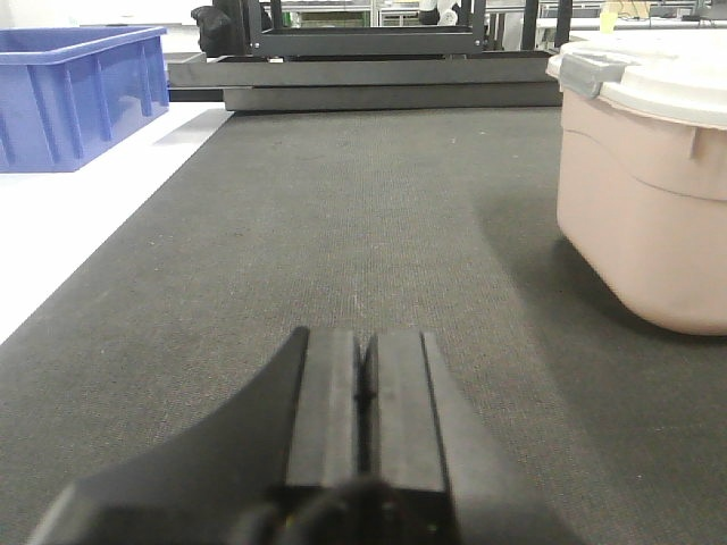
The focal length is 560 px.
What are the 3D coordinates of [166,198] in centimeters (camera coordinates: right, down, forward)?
(-21.0, -5.6, 64.5)

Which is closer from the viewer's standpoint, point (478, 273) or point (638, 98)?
point (638, 98)

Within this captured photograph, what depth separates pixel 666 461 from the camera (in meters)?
0.27

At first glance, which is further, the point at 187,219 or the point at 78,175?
the point at 78,175

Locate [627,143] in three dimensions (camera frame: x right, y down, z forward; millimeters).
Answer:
(167, -62, 341)

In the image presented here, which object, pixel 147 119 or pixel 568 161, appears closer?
pixel 568 161

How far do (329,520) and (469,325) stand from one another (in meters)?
0.33

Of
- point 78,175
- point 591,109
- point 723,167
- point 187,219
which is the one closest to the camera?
point 723,167

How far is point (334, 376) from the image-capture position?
0.09 meters

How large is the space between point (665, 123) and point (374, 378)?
0.923 ft

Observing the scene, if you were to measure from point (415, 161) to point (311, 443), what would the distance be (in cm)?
67.2

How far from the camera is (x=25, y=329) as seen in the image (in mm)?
392

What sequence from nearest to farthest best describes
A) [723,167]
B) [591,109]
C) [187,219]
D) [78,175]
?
[723,167]
[591,109]
[187,219]
[78,175]

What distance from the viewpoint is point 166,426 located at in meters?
0.30

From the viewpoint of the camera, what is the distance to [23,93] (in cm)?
73.4

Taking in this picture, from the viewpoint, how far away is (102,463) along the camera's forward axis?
27.6 centimetres

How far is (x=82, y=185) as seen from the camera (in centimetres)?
73.3

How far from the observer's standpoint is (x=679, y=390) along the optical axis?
0.31 metres

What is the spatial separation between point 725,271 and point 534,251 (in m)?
0.17

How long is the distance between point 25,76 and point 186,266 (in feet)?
1.45

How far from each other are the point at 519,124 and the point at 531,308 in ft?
1.77

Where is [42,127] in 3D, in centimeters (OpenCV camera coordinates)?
(-40.7, -15.8, 74.9)

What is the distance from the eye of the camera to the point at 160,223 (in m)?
0.57
